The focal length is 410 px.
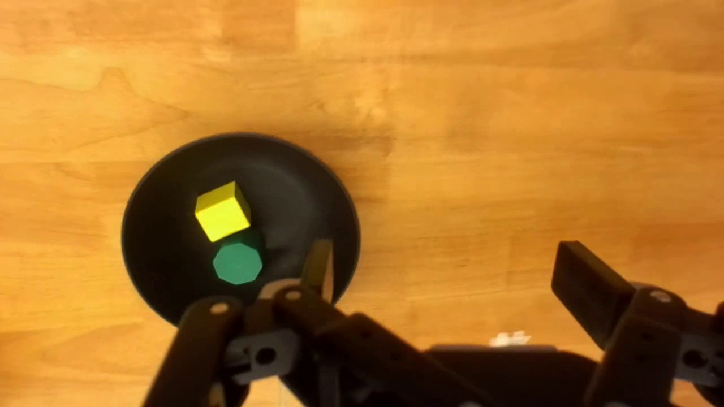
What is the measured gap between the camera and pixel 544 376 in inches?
3.45

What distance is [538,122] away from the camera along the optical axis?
376 millimetres

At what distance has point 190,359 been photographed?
0.089 m

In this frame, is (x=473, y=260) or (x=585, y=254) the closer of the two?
(x=585, y=254)

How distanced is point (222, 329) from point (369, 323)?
0.116ft

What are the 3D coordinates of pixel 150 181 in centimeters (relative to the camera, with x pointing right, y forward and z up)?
(-14.7, 28.7, 1.7)

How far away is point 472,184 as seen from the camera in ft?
1.277

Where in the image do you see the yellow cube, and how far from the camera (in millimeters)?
[225, 217], 322 millimeters

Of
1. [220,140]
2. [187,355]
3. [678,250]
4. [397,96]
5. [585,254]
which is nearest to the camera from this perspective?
[187,355]

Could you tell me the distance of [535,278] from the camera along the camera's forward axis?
1.445ft

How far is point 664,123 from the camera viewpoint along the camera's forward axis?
0.397 m

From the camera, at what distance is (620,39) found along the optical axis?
36.0 cm

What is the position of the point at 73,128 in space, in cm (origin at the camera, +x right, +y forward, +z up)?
(-22.3, 32.1, 5.9)

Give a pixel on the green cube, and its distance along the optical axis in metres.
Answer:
[237, 264], 0.344 metres

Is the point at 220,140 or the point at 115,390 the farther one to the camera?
the point at 115,390

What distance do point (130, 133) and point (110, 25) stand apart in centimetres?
7.8

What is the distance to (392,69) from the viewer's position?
340 millimetres

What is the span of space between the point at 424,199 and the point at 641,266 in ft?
0.879

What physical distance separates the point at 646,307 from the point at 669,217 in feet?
1.353
